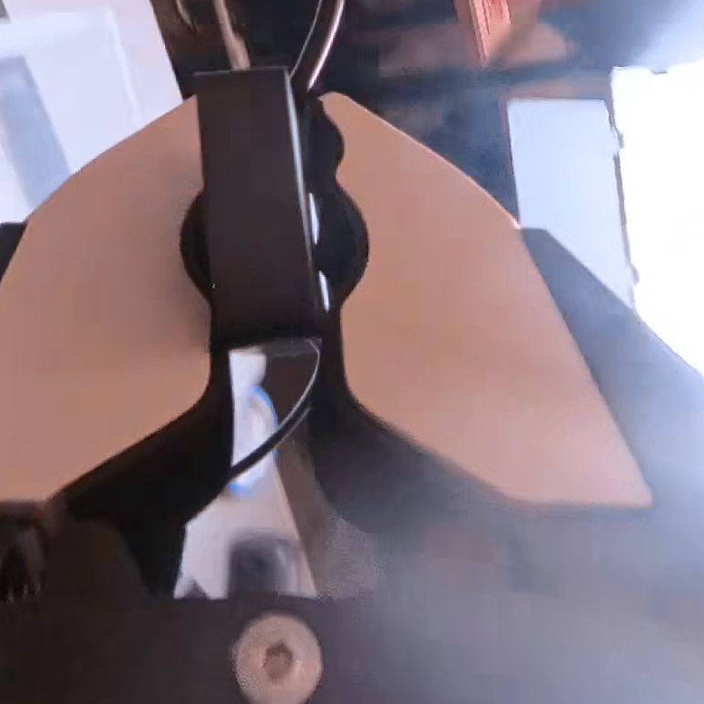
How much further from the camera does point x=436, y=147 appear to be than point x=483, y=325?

Roughly 210.9 cm farther from the camera.

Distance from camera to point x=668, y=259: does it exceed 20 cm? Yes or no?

yes

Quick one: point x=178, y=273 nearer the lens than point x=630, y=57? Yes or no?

yes

